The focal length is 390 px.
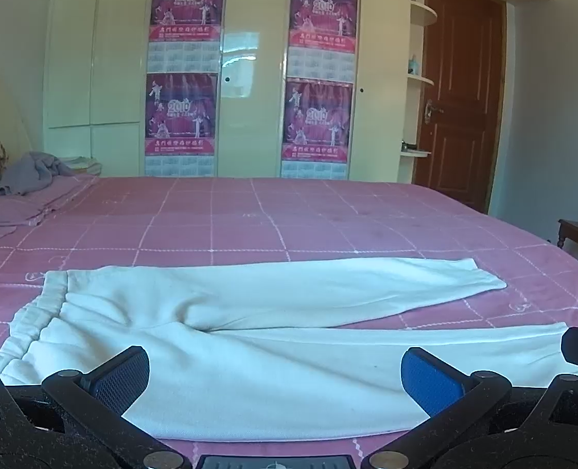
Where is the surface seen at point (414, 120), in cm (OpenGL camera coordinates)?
(93.0, 85.2, -266.5)

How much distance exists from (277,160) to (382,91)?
0.76m

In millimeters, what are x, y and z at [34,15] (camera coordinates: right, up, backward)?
(-1259, 1138, -1387)

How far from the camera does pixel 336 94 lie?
82.22 inches

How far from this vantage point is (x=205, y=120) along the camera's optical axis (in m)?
1.99

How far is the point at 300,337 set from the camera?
19.35 inches

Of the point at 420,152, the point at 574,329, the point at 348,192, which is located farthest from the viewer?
the point at 420,152

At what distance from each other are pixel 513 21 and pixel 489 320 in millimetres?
3242

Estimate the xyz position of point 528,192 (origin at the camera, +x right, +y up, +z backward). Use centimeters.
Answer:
(191.6, 36.3, -264.4)

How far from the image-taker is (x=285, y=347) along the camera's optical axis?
18.45 inches

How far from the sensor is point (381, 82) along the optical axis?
211.3 centimetres

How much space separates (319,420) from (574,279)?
774mm

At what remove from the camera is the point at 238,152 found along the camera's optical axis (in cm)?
208.0

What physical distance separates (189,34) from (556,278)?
1.96 metres

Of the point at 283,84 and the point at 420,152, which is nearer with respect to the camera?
the point at 283,84

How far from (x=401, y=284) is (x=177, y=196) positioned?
787mm

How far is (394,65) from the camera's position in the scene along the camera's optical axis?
209.3 cm

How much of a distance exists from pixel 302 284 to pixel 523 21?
10.756 feet

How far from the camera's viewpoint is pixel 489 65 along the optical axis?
2646 millimetres

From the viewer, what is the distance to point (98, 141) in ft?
6.18

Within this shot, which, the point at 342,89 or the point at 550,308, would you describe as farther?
the point at 342,89

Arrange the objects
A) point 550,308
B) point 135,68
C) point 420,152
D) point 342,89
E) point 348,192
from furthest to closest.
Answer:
point 420,152 → point 342,89 → point 135,68 → point 348,192 → point 550,308

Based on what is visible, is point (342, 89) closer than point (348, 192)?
No
